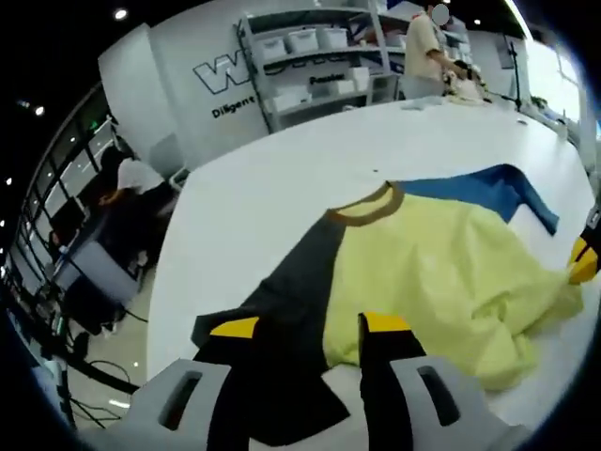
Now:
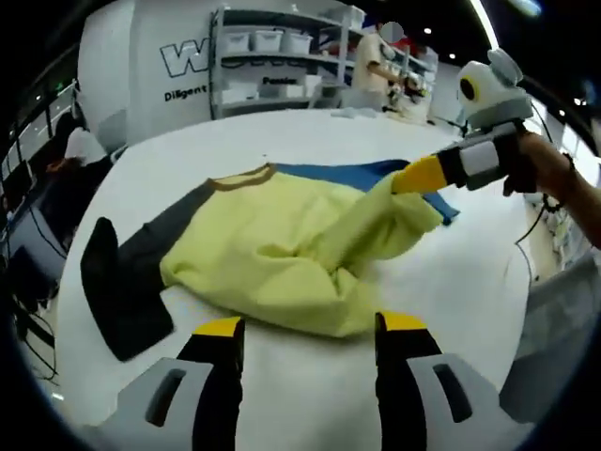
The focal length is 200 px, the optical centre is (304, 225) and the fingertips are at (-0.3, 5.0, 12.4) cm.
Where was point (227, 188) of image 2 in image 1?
[359, 222]
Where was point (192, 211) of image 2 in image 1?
[329, 259]
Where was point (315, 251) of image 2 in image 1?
[498, 306]
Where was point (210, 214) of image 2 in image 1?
[355, 261]
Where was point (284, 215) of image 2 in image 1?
[442, 255]
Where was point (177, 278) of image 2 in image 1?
[347, 359]
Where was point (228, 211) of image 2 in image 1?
[375, 255]
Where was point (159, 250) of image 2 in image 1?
[310, 321]
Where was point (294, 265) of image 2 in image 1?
[493, 330]
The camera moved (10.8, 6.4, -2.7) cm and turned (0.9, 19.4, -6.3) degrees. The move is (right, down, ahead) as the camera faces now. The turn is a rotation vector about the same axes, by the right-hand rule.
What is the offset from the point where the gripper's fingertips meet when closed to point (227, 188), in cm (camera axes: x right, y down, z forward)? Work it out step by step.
In image 1: (359, 222)
Lens distortion: too large to triangulate
Depth by eye ≈ 30.6 cm
Right of the camera ≈ -12.6 cm
Down from the camera ≈ -6.0 cm
From the fingertips = (right, down, depth) − fingertips = (-12.6, -6.0, 30.6) − (-0.3, 5.0, 12.4) = (-12.3, -11.0, 18.2) cm
If I closed now, would that point be between the fingertips? no
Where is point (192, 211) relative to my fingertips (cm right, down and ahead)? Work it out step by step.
In image 1: (329, 259)
Lens distortion: too large to triangulate
Depth by eye ≈ 26.3 cm
Right of the camera ≈ -16.7 cm
Down from the camera ≈ -2.0 cm
From the fingertips = (right, down, depth) − fingertips = (-16.7, -2.0, 26.3) − (-0.3, 5.0, 12.4) = (-16.4, -7.0, 13.9) cm
If I closed now, would that point be between the fingertips? no
